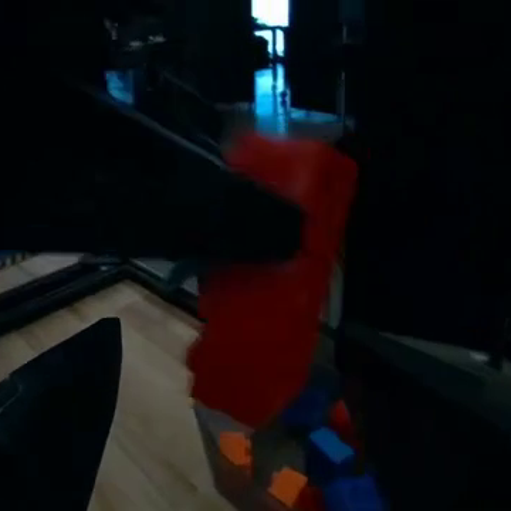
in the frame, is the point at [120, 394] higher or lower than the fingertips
lower
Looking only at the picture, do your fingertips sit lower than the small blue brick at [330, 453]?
no
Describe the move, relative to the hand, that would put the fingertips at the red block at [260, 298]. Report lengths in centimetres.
0.7 to the right, 0.6 up, 0.8 forward
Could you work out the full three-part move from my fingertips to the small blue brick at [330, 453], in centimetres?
9.5 to the right, 20.7 down, 17.9 forward
